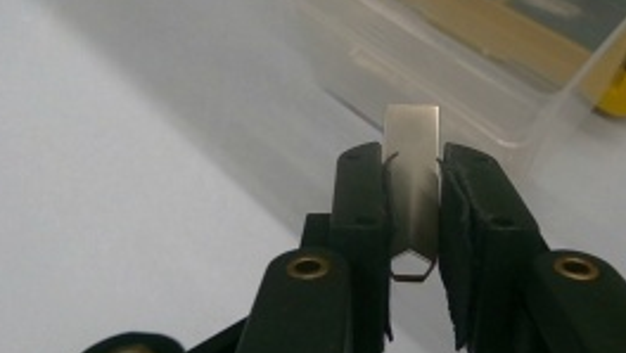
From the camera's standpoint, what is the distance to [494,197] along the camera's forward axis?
0.084 m

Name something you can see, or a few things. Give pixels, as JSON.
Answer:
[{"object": "small metal clip", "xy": [413, 176]}]

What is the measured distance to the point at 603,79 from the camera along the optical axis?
0.192m

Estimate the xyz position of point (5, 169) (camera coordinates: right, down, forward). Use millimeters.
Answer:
(-151, -4, 274)

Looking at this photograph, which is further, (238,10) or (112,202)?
(238,10)

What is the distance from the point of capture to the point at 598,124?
245mm

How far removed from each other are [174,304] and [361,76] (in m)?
0.126

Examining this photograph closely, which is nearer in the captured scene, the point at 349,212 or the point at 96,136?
the point at 349,212

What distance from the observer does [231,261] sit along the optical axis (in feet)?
0.766

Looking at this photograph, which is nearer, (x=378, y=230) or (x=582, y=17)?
(x=378, y=230)

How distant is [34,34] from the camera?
0.322 m

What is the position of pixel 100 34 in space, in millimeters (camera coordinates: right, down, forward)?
(-123, -83, 316)

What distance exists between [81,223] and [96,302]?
1.60 inches

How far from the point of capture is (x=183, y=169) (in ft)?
0.859

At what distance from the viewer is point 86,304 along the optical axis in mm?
232

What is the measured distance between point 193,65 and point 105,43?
0.057 meters

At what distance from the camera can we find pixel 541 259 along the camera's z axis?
70 millimetres

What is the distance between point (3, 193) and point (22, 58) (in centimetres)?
9.0
